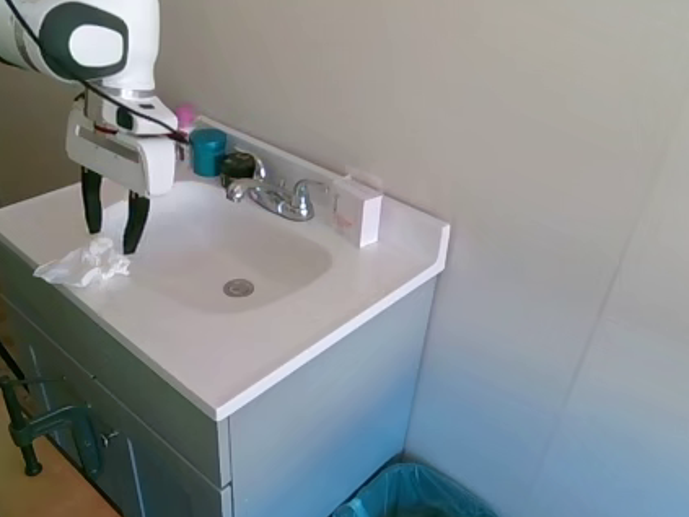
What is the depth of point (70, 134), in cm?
89.5
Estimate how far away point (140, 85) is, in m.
0.80
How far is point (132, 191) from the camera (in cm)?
84.2
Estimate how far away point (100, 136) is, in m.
0.85
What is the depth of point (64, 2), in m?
0.69
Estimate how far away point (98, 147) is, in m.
0.86
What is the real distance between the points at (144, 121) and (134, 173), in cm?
7.4
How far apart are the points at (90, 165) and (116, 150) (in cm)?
6.9
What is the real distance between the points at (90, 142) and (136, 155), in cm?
9.9
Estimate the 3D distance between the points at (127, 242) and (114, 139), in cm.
13.7
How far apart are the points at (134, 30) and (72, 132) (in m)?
0.20
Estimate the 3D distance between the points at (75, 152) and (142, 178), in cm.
15.3
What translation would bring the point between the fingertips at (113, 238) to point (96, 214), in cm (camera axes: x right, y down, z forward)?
-2.7, -3.6, 1.2
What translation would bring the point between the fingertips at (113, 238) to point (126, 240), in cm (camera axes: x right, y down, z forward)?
3.0, 0.5, -3.9
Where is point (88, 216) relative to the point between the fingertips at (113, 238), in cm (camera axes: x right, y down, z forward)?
-3.8, -3.4, 0.8
